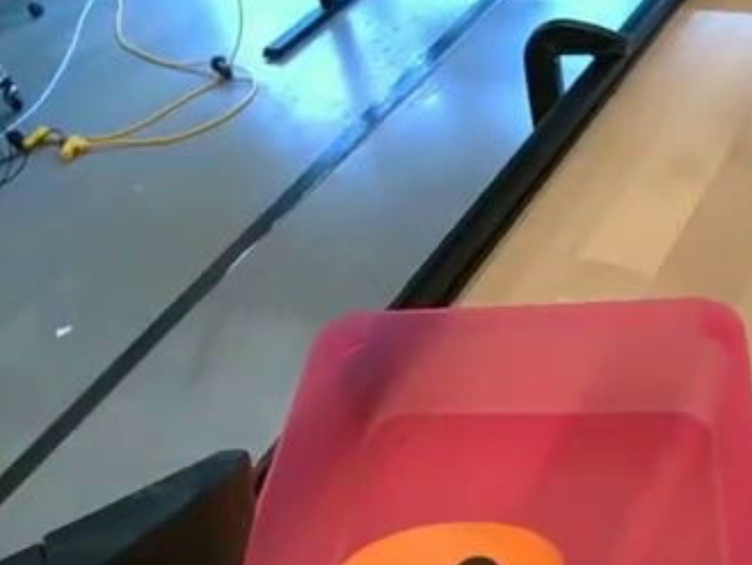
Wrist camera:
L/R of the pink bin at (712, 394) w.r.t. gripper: right
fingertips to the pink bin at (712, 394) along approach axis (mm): 225
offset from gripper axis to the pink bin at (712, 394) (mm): 115 to the right / 81 down
